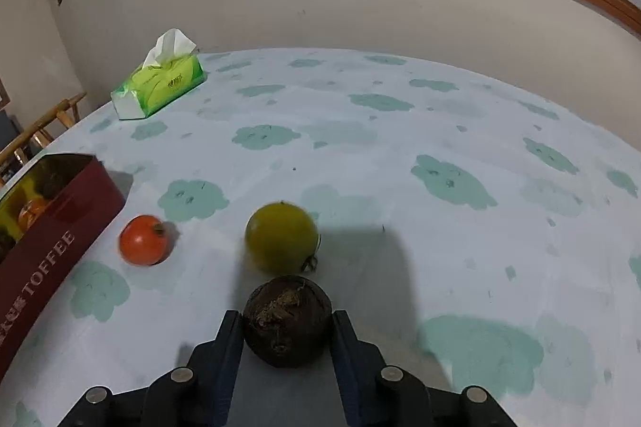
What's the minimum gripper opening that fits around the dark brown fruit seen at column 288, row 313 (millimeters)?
34 mm
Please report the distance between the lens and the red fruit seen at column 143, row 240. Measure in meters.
0.156 m
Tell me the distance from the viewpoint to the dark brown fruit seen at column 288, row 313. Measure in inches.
4.3 in
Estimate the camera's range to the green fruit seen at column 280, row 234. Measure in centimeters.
13.1 cm
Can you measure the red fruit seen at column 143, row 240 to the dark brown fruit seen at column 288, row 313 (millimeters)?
100 mm
